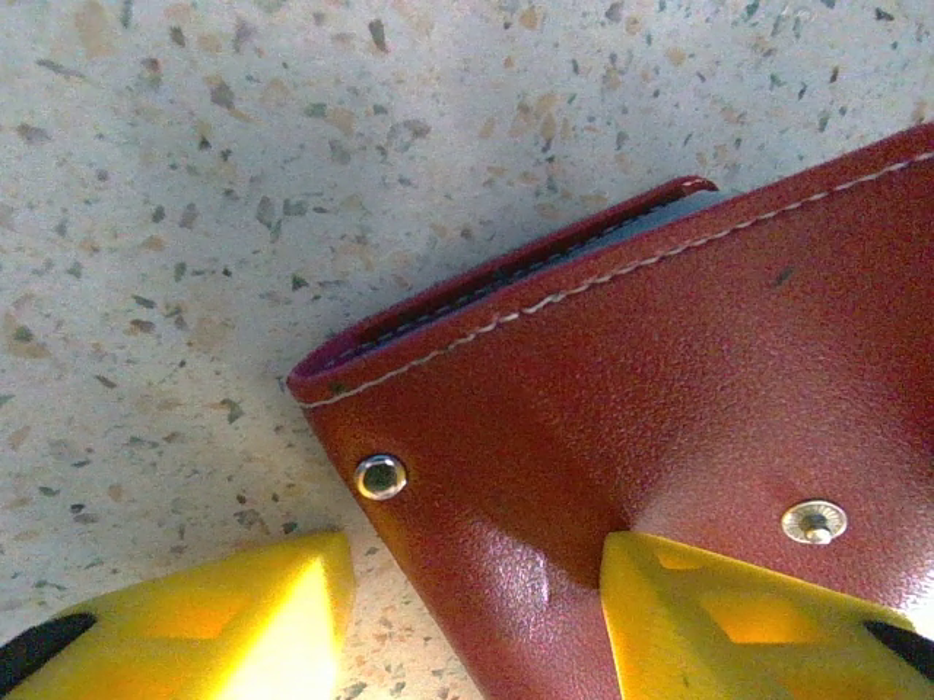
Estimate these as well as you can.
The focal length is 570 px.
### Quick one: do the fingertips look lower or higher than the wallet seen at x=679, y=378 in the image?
Lower.

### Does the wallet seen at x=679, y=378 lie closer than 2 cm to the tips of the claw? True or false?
False.

